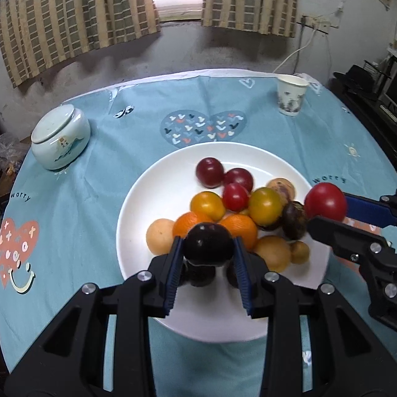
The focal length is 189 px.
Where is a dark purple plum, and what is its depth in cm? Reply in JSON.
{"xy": [208, 243], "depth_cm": 11.1}
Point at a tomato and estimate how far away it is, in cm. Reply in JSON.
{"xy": [325, 202], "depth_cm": 9.9}
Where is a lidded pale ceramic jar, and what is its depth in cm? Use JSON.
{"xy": [60, 138], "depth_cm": 24.1}
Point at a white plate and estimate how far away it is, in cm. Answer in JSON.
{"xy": [145, 194], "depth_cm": 23.2}
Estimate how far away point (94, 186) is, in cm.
25.9
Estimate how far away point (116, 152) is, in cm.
29.9
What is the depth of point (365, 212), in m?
0.097
